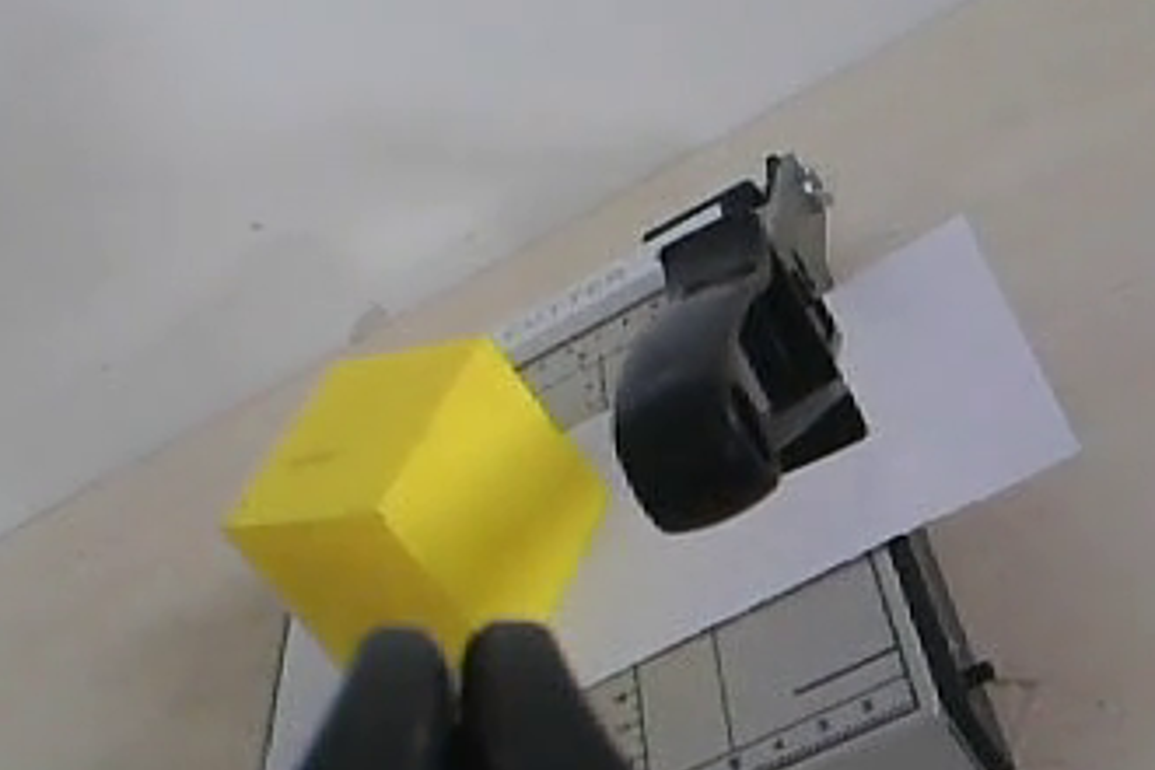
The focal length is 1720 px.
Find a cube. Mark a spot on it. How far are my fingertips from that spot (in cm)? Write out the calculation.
Where the fingertips would meet: pixel (453, 743), depth ≈ 12.0 cm
Cube: pixel (421, 498), depth ≈ 40.3 cm
Forward = object depth - fingertip depth = 40.3 - 12.0 = 28.3 cm
Right of the fingertips ≈ -0.9 cm
Down from the fingertips ≈ 1.8 cm
Straight-line distance = sqrt(forward^2 + right^2 + down^2) = sqrt(28.3^2 + (-0.9)^2 + 1.8^2) = 28.4 cm
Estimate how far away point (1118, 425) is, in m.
0.424
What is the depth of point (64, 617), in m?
0.675
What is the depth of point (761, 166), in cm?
63.1
